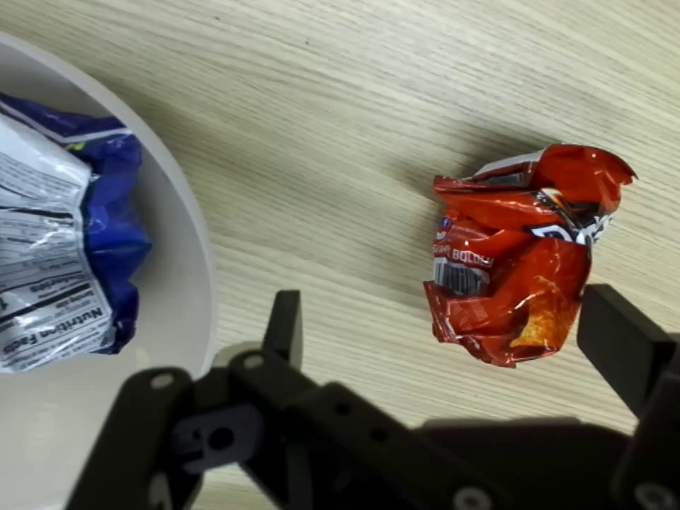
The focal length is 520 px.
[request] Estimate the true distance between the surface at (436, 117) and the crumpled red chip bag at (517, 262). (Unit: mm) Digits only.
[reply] 86
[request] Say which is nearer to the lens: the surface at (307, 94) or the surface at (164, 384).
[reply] surface at (164, 384)
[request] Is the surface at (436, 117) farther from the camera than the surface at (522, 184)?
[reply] yep
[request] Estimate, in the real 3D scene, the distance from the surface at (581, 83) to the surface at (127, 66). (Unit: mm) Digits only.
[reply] 230
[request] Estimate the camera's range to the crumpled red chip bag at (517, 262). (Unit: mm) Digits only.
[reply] 254
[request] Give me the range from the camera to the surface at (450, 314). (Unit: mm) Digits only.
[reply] 249
